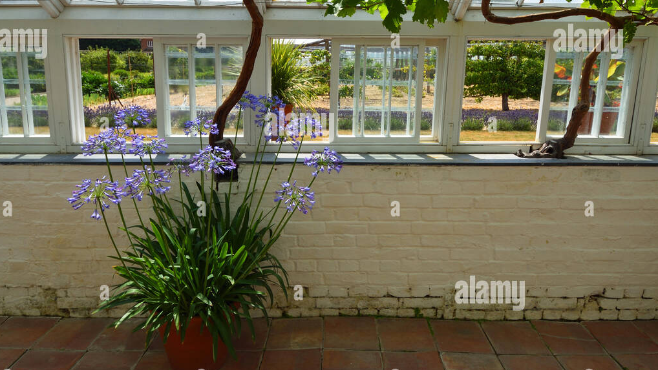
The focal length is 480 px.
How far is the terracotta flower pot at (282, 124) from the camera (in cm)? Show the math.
Edges: (292, 104), (270, 139)
Actual size ≈ 28.9 cm
Size in the image = √((292 - 270)² + (139 - 104)²) = 41 px
Depth = focal length × actual size / size in the image = 480 × 28.9 / 41 = 338.3 cm
